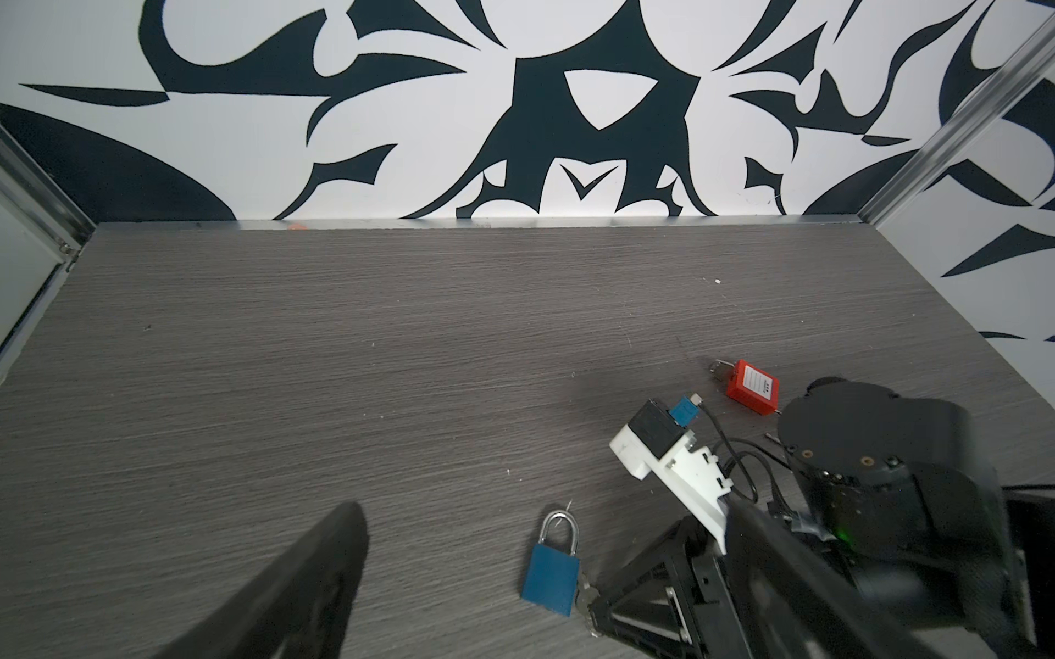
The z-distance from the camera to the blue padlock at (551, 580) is 272 mm.
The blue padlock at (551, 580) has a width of 37 mm.
